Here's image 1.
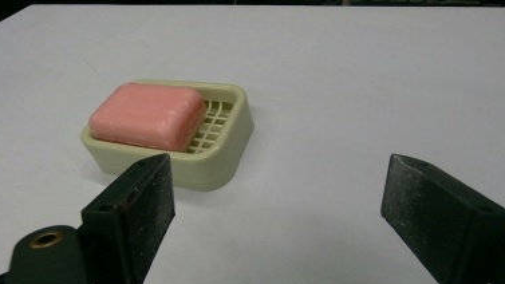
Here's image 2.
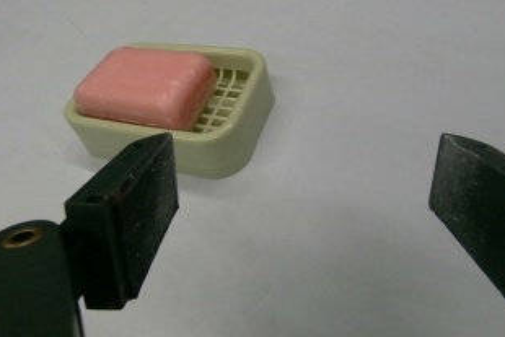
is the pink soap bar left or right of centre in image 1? left
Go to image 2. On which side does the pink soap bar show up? left
